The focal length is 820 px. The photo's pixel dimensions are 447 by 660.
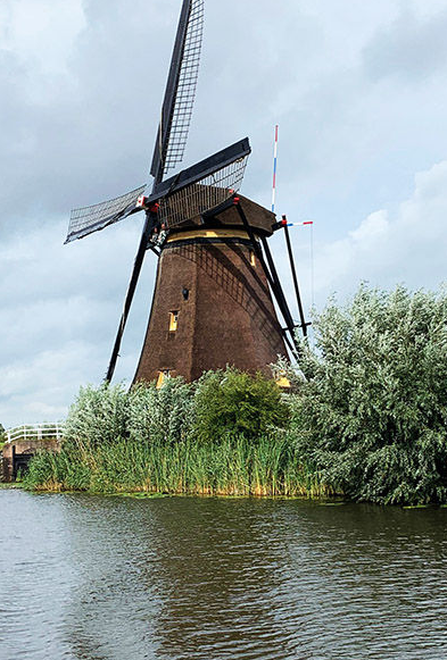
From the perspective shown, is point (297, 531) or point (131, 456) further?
point (131, 456)

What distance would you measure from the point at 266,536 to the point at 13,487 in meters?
19.9

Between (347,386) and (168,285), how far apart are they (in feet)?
47.6

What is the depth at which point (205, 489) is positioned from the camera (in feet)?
65.9

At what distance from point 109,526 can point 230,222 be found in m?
17.6

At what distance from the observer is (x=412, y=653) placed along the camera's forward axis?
19.0 feet

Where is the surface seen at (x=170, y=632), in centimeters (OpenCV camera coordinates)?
(-44, 252, 668)

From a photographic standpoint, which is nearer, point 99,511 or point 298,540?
point 298,540

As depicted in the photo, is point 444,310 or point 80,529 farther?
point 444,310

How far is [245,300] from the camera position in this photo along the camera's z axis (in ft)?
99.9

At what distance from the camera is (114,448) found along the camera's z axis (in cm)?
2381

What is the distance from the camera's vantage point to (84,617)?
7.34 m

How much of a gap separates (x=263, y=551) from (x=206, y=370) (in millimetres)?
18096

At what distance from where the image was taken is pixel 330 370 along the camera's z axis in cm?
1732

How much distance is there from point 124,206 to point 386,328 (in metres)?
17.2

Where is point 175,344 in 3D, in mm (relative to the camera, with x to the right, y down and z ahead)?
(-1750, 546, 29851)

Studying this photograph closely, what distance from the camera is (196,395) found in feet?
80.7

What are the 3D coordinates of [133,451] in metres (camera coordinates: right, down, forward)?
(-2.53, 3.43, 22.78)

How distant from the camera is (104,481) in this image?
23259mm

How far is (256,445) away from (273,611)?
561 inches

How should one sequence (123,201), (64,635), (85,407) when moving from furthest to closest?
(123,201) → (85,407) → (64,635)

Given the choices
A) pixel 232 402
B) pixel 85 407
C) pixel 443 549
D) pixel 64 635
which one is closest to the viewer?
pixel 64 635

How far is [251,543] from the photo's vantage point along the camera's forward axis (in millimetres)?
11225
